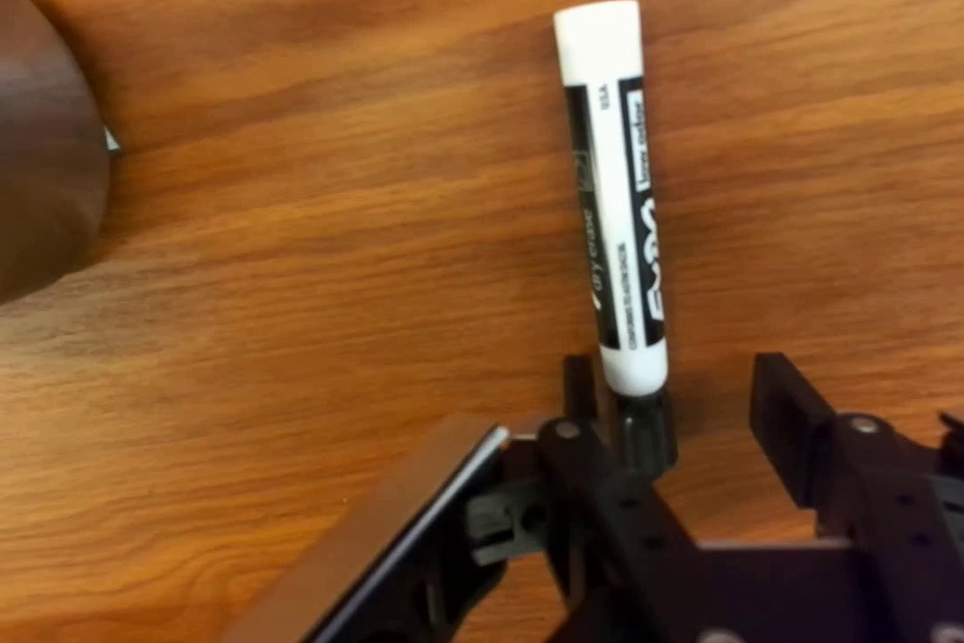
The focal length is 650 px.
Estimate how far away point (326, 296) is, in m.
0.184
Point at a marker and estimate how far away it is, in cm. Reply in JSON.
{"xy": [619, 215], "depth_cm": 16.4}
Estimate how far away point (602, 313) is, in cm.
17.7
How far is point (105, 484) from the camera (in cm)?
21.0
